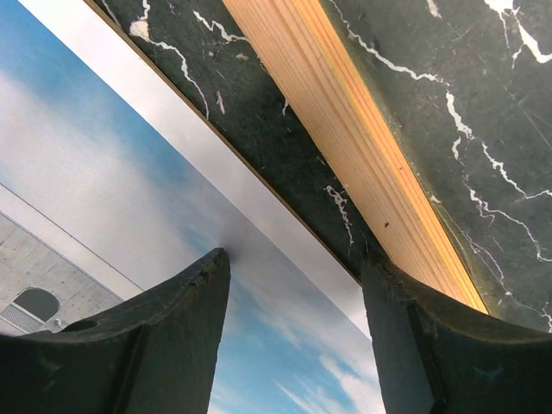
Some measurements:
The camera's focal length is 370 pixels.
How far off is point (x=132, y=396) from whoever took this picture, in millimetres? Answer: Approx. 64 millimetres
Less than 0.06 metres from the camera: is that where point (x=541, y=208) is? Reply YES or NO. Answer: NO
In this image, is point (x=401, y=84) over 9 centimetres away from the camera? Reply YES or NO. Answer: YES
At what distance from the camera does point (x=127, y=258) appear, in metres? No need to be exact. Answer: Approx. 0.16 metres
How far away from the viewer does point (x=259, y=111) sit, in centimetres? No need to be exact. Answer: Approx. 12 centimetres
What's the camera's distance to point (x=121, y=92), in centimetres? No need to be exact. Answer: Approx. 12 centimetres
